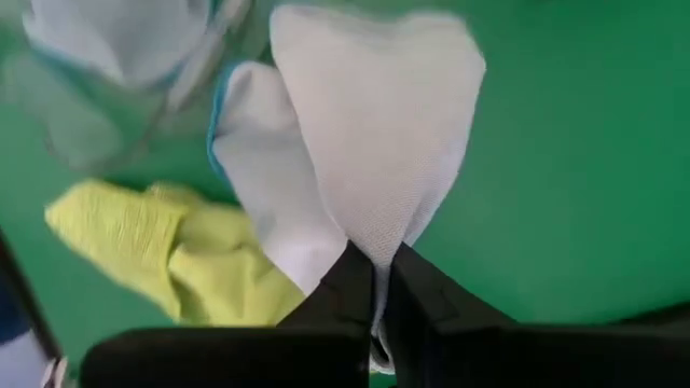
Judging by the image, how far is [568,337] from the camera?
3.4cm

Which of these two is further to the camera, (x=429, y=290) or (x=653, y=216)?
(x=653, y=216)

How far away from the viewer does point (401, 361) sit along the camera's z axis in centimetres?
8.7

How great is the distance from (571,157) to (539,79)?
0.205ft

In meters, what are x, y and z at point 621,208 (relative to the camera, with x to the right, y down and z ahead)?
(0.208, 0.010, 0.260)

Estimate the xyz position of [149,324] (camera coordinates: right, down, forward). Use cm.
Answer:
(-16.1, 10.7, 28.7)

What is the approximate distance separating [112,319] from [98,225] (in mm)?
97

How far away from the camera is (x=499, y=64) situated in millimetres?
246

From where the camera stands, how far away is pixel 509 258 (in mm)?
269

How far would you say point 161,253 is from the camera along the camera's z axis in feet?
0.750

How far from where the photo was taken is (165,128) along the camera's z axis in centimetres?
25.9

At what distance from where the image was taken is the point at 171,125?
259 mm

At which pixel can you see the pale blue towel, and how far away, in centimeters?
(376, 255), 8.8 centimeters

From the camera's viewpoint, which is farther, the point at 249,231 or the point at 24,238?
the point at 24,238

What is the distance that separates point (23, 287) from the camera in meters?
0.284

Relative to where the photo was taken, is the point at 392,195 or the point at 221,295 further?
the point at 221,295

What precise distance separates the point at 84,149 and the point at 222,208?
0.408 ft
